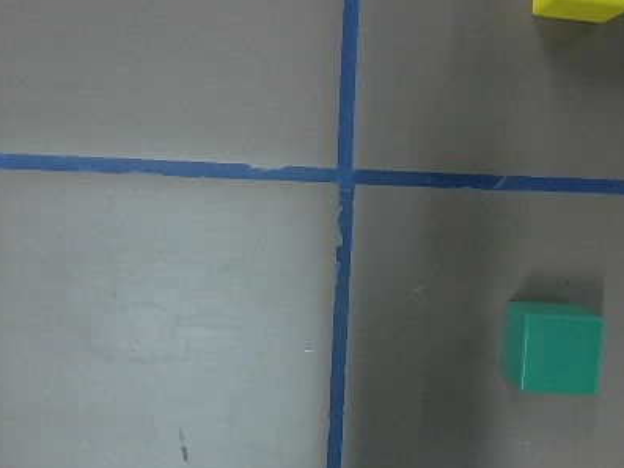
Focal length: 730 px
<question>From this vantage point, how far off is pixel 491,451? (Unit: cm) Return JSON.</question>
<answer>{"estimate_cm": 49.6}</answer>
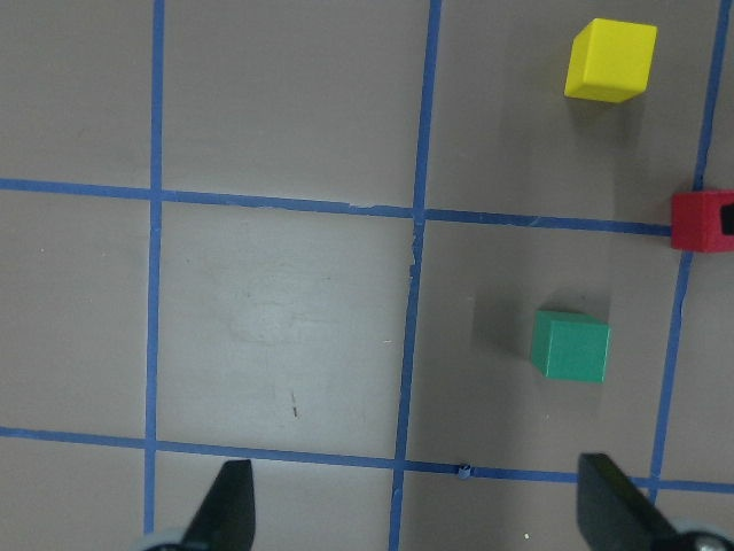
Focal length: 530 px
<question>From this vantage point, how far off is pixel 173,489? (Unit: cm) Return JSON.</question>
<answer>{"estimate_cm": 51.6}</answer>
